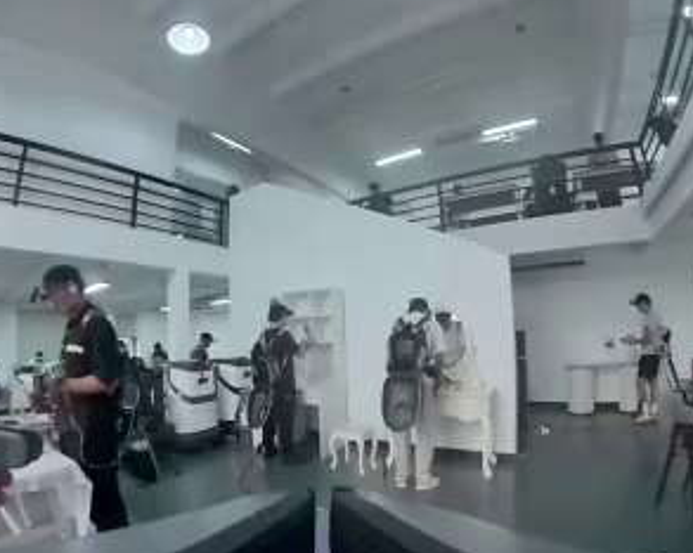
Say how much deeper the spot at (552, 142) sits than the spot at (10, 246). approx. 4.36 metres
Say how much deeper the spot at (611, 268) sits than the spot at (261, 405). approx. 1.25 metres
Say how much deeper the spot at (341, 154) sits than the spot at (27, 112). approx. 4.95 metres
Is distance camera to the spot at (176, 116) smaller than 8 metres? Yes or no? yes
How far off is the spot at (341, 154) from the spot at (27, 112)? approx. 6.25 metres
